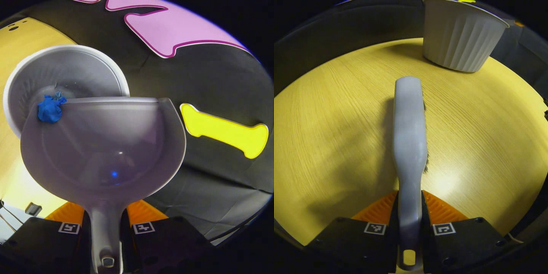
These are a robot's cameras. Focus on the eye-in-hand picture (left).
(1) Distance of the dark blue crumpled wad located at <49, 109> from the lens?
Solution: 0.130 m
(2) How far into the scene is point <17, 156>, counting from the camera?
Solution: 0.248 m
(3) Can you tell how far point <143, 167> is from the camera?
Solution: 0.164 m
(4) From the camera, how far is the grey dustpan located at <103, 146>?
Solution: 0.166 m
(5) So which is further, point <85, 161> or the small dark box located at <33, 208>?
Solution: the small dark box located at <33, 208>
